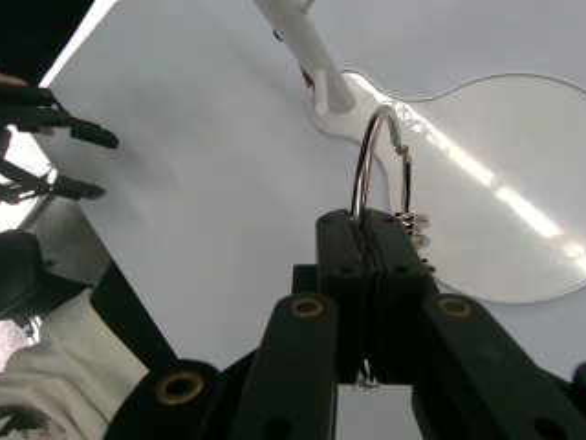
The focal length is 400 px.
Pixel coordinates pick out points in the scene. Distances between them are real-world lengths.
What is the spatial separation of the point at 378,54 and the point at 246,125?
5.40 inches

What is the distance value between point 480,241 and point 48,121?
37.0 centimetres

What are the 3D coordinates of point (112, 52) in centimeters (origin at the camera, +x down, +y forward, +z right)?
(-19.0, 46.4, -20.3)

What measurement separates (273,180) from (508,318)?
0.222 m

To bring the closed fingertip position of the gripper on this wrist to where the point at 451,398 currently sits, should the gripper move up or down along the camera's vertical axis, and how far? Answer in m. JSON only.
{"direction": "down", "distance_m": 0.021}

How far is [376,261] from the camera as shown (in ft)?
0.287

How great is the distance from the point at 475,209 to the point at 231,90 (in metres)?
0.253

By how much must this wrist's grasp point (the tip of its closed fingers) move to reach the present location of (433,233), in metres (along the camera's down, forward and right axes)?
(0.004, 0.183, 0.089)

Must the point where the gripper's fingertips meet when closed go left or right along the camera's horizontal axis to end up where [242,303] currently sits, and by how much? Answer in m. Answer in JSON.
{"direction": "left", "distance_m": 0.062}

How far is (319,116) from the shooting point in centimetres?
34.2

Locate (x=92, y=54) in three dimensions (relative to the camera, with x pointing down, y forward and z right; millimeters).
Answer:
(-192, 475, -231)

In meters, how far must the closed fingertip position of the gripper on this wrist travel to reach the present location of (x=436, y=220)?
0.204

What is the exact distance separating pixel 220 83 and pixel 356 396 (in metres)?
0.315

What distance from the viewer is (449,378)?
58mm

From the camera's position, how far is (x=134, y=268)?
422mm

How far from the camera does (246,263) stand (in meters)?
0.368

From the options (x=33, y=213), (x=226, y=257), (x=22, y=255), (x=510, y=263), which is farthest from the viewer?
(x=33, y=213)

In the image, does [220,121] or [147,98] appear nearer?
[220,121]

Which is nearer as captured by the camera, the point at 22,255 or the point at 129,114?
the point at 129,114

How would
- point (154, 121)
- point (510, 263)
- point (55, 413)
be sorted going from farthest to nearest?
1. point (55, 413)
2. point (154, 121)
3. point (510, 263)

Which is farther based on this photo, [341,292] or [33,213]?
[33,213]

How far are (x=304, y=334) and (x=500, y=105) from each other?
0.296m

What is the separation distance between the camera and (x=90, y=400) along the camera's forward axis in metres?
0.476

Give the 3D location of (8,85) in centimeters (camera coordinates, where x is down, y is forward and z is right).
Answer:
(-11.1, 34.2, -23.2)

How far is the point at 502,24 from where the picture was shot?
0.301 m

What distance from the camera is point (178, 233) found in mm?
402

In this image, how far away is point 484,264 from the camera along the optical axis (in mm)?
276
